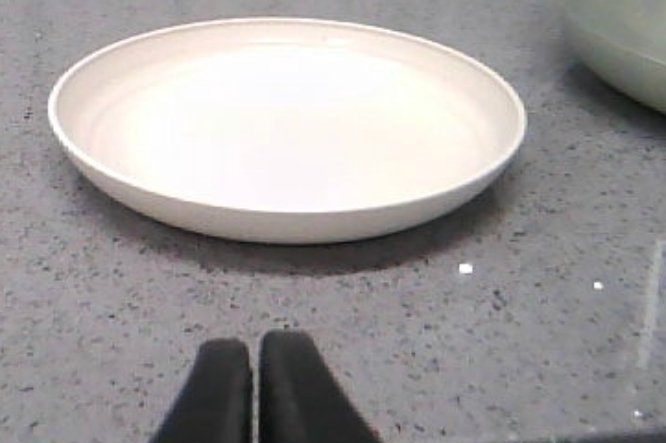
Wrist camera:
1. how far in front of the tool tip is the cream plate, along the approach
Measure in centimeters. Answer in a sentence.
Projected onto the approach axis, the distance from the fingertips to the cream plate comes to 27.7 cm.
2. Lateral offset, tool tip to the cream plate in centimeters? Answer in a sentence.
The side offset from the fingertips to the cream plate works out to 0.6 cm to the right.
